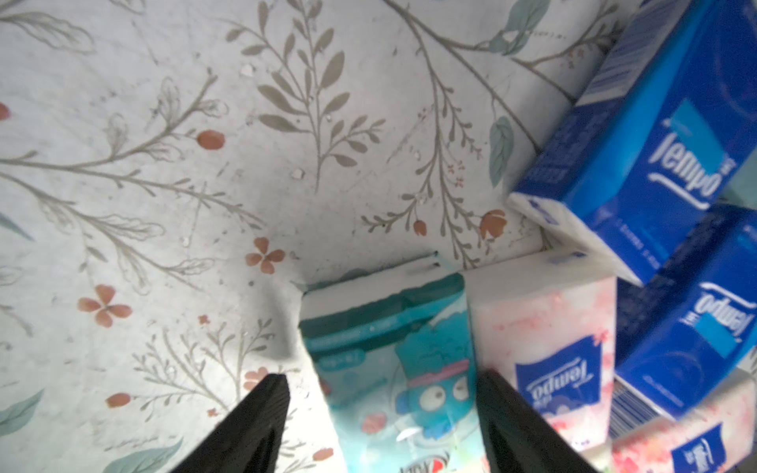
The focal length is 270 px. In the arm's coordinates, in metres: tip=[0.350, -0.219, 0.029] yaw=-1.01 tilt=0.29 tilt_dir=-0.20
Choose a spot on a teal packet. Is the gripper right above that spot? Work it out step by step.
Teal packet: at (389, 340)
Where the gripper would land: (377, 386)
Offset right in the picture ≈ 0.002 m
Offset up in the picture ≈ 0.025 m
Picture right, in the arm's axes = (cos(yaw), sin(yaw)) = (cos(-1.01), sin(-1.01)) = (0.532, -0.847)
Picture up, in the arm's axes = (-sin(yaw), cos(yaw)) = (0.847, 0.532)
Move = offset right × picture right + offset up × picture up = 0.002 × (0.532, -0.847) + 0.025 × (0.847, 0.532) = (0.022, 0.012) m
Goal = tip + move = (0.350, -0.219) + (0.022, 0.012) = (0.372, -0.207) m
Distance to move = √(0.022² + 0.012²) = 0.025 m
Lined up (within 0.02 m)? 0.025 ≥ 0.02, so no
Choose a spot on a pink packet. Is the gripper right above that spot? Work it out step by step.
Pink packet: at (540, 327)
Where the gripper would land: (377, 386)
Offset right in the picture ≈ 0.052 m
Offset up in the picture ≈ 0.024 m
Picture right, in the arm's axes = (cos(yaw), sin(yaw)) = (cos(-1.01), sin(-1.01)) = (0.532, -0.847)
Picture up, in the arm's axes = (-sin(yaw), cos(yaw)) = (0.847, 0.532)
Move = offset right × picture right + offset up × picture up = 0.052 × (0.532, -0.847) + 0.024 × (0.847, 0.532) = (0.048, -0.031) m
Goal = tip + move = (0.350, -0.219) + (0.048, -0.031) = (0.398, -0.250) m
Distance to move = √(0.048² + (-0.031)²) = 0.057 m
Lined up (within 0.02 m)? 0.057 ≥ 0.02, so no
